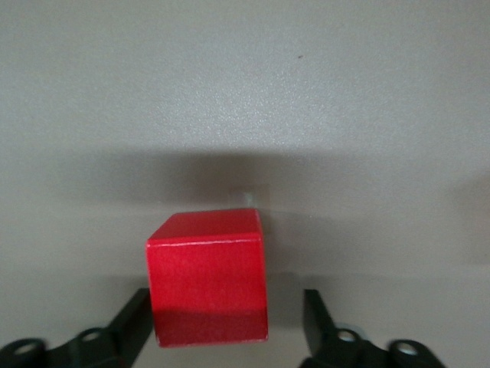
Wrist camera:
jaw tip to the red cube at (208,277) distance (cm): 5
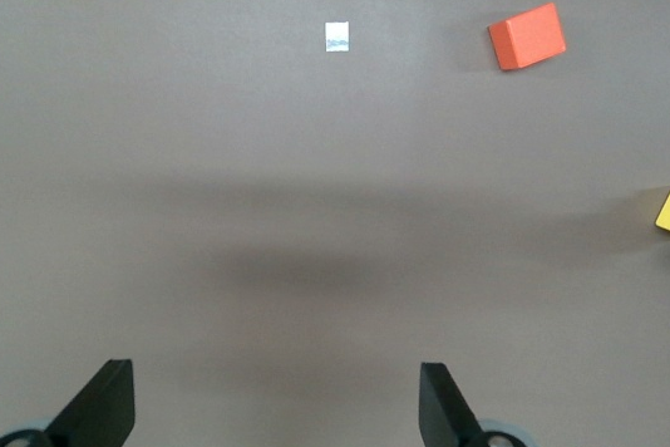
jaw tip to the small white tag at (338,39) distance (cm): 42
